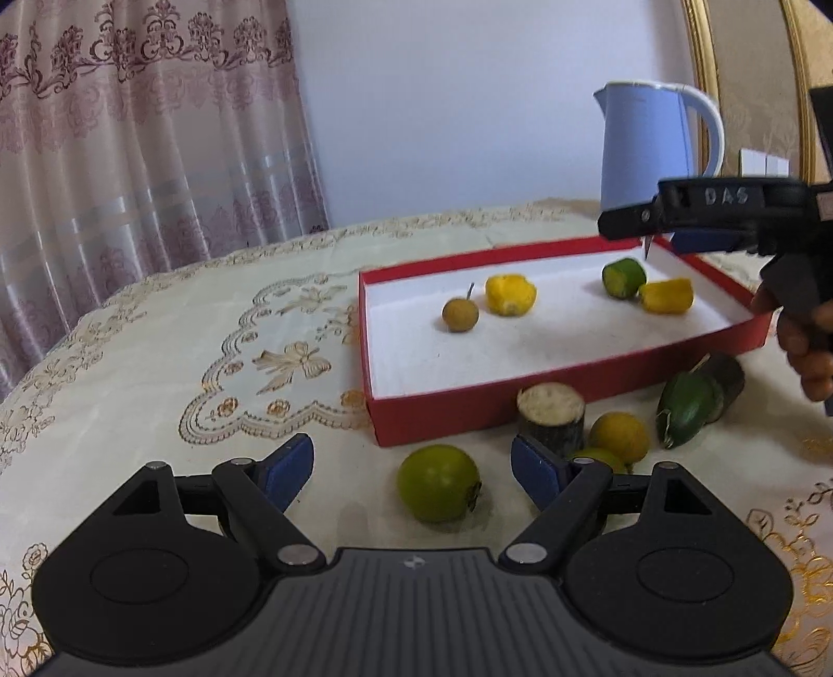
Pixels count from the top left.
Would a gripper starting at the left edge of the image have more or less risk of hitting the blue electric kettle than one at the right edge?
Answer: Less.
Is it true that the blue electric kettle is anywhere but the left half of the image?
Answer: Yes.
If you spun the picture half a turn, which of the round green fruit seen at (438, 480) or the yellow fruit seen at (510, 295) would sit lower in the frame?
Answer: The yellow fruit.
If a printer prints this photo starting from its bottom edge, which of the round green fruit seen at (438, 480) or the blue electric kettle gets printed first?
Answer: The round green fruit.
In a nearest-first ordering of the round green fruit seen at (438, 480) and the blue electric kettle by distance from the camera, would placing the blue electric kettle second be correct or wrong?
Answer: Correct.
